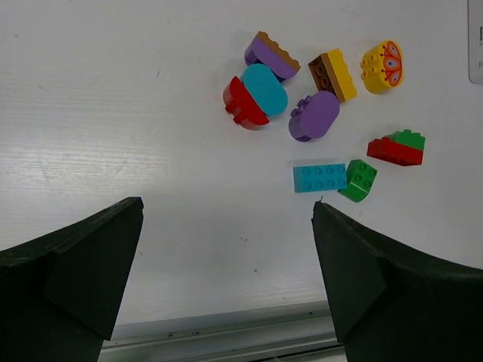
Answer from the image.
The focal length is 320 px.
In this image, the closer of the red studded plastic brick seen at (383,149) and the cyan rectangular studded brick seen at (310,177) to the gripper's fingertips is the cyan rectangular studded brick.
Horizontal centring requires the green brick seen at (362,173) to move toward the left.
